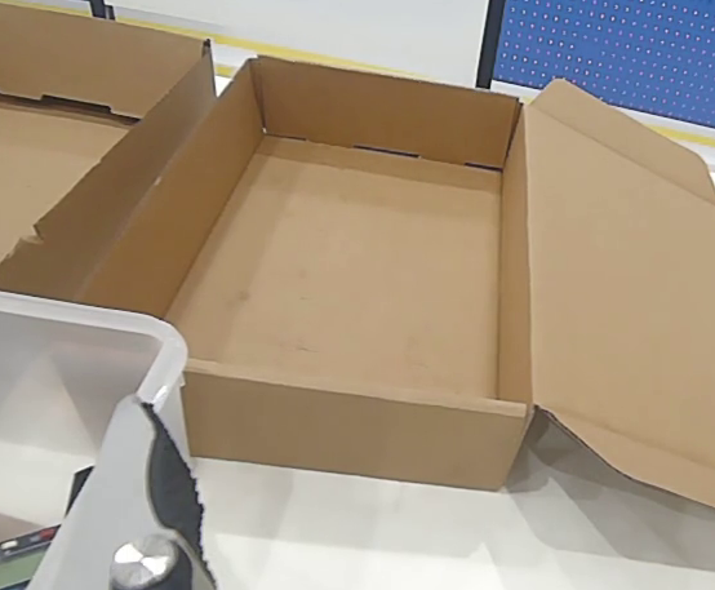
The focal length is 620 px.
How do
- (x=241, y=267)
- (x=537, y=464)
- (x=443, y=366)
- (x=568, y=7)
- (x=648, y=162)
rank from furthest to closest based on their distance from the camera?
(x=568, y=7)
(x=648, y=162)
(x=241, y=267)
(x=443, y=366)
(x=537, y=464)

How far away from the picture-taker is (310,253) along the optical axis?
17.34 inches

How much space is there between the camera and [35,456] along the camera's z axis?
1.051 feet

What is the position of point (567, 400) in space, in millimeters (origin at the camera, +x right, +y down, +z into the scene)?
(95, 48, 269)

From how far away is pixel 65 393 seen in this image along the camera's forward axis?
29.0cm

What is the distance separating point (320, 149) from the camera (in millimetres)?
540

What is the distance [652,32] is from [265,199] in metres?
2.165

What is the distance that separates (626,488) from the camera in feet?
0.993

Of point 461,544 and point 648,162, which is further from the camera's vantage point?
point 648,162

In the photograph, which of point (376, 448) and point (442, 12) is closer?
point (376, 448)

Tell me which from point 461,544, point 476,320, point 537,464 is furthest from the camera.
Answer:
point 476,320

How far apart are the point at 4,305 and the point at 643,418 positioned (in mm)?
277

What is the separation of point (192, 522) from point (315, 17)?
2602 millimetres

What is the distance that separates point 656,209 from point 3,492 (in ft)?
1.443

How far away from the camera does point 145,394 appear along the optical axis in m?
0.230

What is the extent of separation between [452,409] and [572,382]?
0.204 ft

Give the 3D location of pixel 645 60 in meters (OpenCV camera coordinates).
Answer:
(1.047, -0.869, 2.193)

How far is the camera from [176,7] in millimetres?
2605

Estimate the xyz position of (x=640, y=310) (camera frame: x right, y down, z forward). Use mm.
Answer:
(164, 7, 340)

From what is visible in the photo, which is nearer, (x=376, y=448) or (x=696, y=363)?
(x=376, y=448)

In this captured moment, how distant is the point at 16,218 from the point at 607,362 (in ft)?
1.289

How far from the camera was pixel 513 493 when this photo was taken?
302 mm

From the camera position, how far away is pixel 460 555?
279 mm
